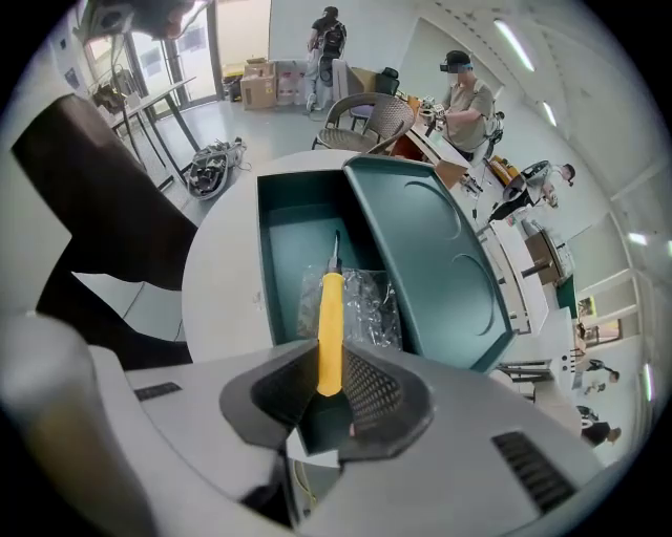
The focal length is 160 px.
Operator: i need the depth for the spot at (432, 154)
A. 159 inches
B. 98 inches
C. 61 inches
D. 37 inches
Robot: D
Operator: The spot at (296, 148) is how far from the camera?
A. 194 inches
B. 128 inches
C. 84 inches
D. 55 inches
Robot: D
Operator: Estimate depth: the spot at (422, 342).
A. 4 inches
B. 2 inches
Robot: A
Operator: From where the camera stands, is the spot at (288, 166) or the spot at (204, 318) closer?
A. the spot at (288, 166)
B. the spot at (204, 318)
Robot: B
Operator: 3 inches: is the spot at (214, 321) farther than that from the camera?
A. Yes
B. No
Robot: A
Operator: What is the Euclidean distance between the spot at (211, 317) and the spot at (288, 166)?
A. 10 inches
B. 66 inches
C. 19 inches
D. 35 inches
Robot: A
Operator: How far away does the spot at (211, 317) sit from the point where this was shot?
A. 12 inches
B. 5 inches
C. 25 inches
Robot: B
